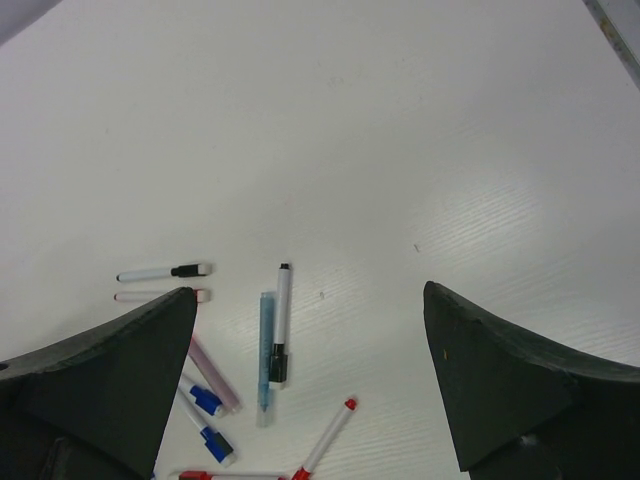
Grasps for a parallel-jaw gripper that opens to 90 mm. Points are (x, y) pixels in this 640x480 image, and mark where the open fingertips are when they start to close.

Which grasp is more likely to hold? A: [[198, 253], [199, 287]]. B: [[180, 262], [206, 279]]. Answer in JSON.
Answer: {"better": "A", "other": "slips"}

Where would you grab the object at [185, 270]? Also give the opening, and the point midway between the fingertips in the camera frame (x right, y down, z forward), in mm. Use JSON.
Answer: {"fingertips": [[173, 296], [179, 247]], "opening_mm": 49, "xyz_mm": [-144, 29, 392]}

